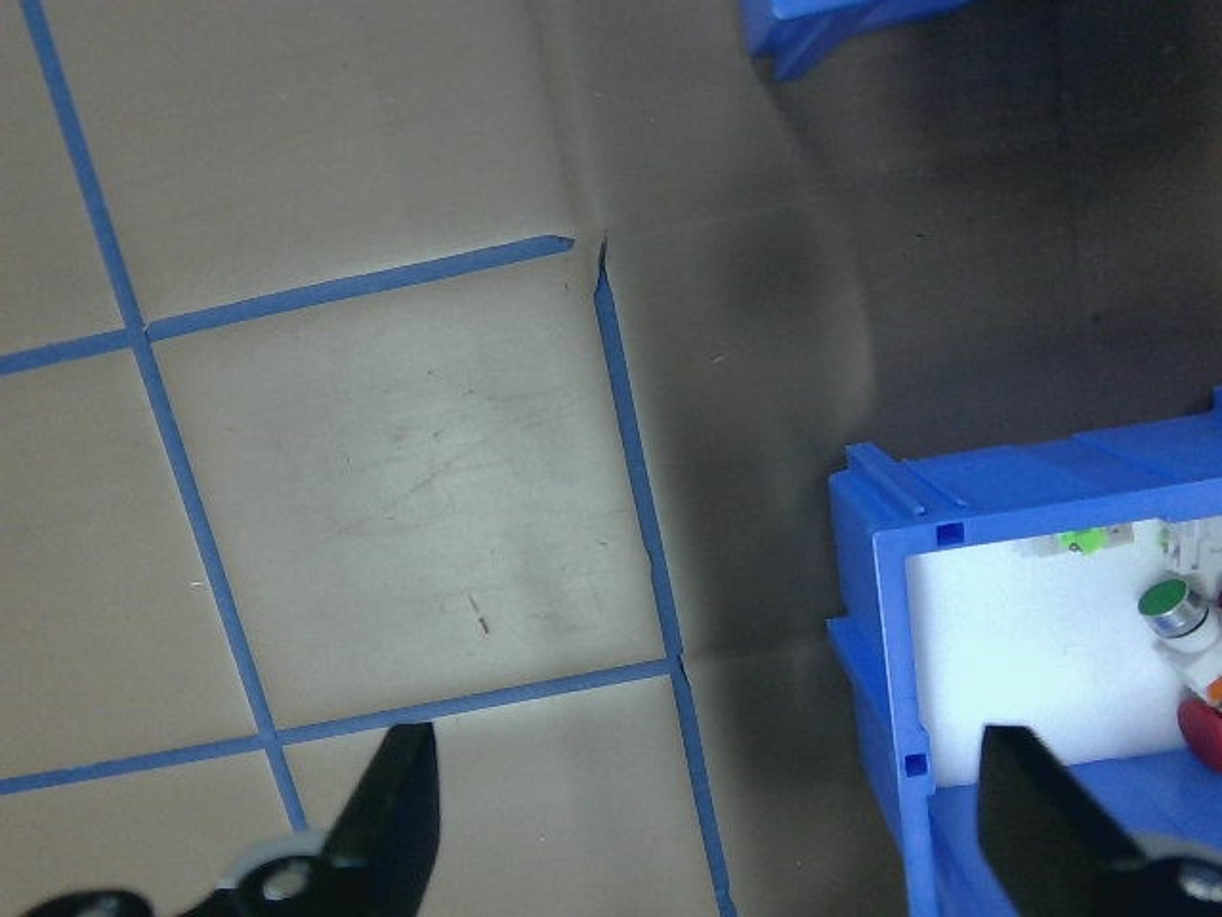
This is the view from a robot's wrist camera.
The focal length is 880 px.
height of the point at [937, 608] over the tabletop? 2.3 centimeters
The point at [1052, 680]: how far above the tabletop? 2.5 centimeters
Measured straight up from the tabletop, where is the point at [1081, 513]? 13.6 centimeters
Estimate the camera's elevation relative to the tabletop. 45.4 centimeters
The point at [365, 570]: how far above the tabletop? 0.0 centimeters
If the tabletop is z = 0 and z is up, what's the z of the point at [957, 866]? 9.4 centimeters
